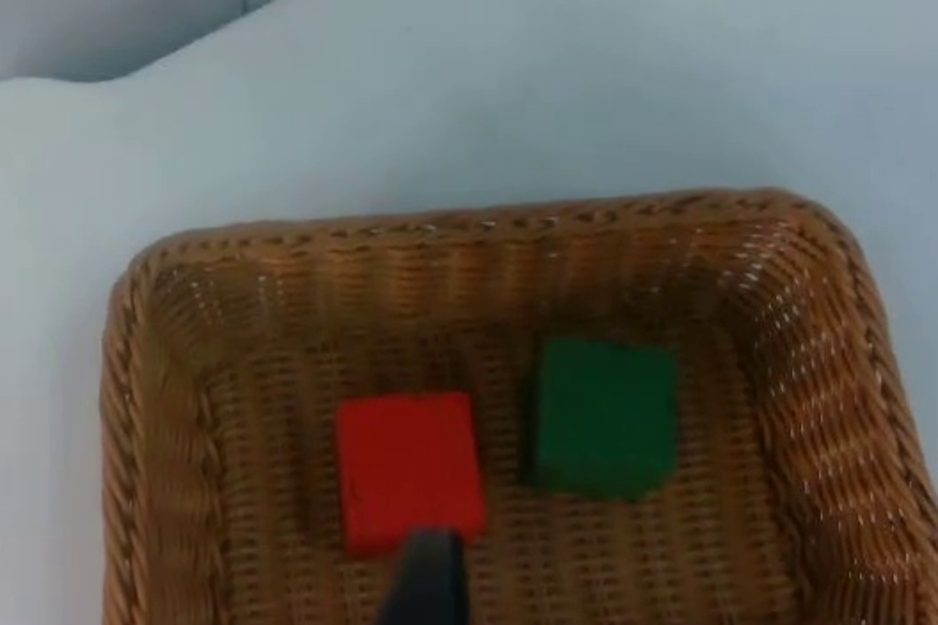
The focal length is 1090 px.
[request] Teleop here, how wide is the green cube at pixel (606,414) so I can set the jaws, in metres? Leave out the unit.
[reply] 0.052
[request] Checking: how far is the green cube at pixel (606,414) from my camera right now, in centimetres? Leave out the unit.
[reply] 39.9
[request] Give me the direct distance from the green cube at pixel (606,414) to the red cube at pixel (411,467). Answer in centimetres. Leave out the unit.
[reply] 7.5
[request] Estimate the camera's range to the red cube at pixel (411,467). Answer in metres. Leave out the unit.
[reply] 0.386
